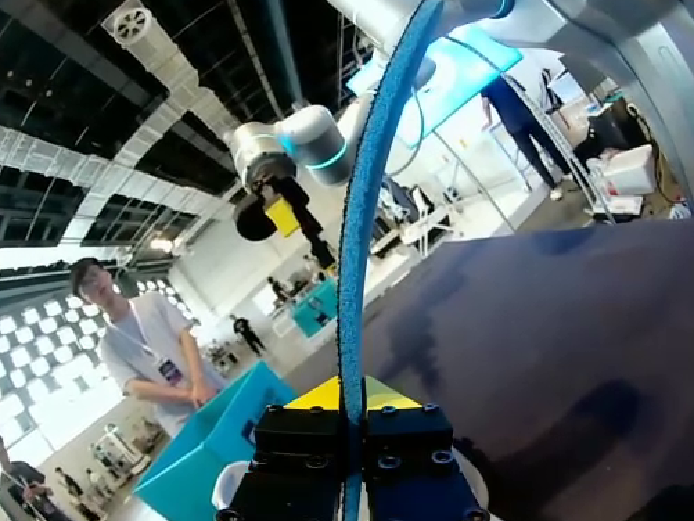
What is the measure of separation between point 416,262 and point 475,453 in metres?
1.368

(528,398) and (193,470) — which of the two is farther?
(193,470)

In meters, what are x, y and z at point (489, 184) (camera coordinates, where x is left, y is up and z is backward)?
(-1.927, 1.033, -3.551)

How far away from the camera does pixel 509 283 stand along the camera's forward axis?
432 millimetres

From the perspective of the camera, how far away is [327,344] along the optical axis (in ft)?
3.123

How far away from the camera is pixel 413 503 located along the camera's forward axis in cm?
5.0

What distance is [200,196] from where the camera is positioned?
6512 millimetres

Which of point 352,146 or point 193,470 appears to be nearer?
point 193,470

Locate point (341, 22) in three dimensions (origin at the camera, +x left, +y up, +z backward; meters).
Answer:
(0.144, 4.704, -4.392)

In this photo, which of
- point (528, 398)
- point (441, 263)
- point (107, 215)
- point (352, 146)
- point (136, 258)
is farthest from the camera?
point (136, 258)

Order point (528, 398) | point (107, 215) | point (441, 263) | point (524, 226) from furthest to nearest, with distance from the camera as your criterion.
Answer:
point (107, 215), point (524, 226), point (441, 263), point (528, 398)

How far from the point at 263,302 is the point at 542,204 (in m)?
5.814

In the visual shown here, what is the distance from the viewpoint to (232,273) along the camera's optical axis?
6980mm

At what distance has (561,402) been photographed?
18.0 cm

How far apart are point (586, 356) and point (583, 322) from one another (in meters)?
0.051

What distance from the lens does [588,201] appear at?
176.3 cm

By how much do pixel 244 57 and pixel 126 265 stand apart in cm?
603.2

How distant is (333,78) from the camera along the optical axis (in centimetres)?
617.3

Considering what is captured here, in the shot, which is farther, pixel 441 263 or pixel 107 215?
pixel 107 215

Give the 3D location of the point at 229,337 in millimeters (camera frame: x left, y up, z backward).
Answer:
(2858, -1847, -6529)

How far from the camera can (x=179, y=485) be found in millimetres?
318

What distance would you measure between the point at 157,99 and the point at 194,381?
5.196m

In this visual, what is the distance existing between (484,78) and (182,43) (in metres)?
4.723
